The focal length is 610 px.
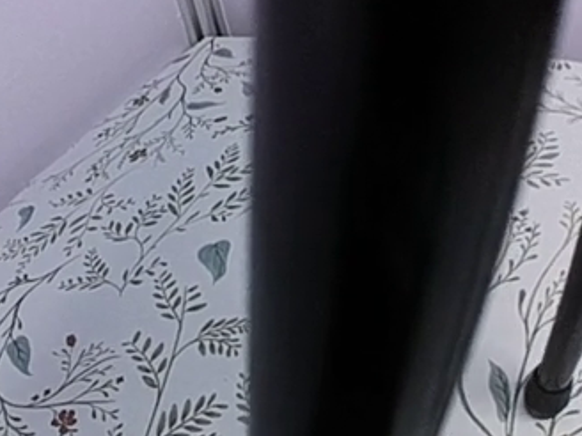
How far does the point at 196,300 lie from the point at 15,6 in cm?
30.4

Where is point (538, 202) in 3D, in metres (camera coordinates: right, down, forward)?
(0.132, -0.010, 0.306)

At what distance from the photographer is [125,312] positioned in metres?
0.302

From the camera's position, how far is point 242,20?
23.05 inches

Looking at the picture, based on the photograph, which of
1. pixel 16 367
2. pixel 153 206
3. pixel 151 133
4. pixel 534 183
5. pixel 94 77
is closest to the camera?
pixel 16 367

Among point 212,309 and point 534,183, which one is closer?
point 212,309

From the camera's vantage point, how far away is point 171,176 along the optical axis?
0.393 metres

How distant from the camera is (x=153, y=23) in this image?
1.901 ft

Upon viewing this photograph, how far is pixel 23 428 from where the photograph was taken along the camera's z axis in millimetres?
254

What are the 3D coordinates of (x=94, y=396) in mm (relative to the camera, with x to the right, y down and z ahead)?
(-92, 81, 262)

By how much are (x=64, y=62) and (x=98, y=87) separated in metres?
0.047

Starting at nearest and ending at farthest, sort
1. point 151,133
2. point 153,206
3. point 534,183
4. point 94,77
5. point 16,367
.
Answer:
1. point 16,367
2. point 534,183
3. point 153,206
4. point 151,133
5. point 94,77

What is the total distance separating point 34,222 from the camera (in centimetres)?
38.8

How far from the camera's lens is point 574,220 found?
29.0cm

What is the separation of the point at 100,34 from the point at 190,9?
11.6 cm

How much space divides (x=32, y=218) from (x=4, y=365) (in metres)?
0.133

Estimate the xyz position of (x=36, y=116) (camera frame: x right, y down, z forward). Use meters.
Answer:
(-0.210, -0.088, 0.468)

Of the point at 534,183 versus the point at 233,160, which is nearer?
the point at 534,183

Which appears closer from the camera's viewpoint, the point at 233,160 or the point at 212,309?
the point at 212,309

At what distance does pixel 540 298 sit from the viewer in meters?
0.256

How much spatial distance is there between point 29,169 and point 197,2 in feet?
0.814

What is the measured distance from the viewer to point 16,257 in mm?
360

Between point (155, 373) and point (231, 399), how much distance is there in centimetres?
4.2
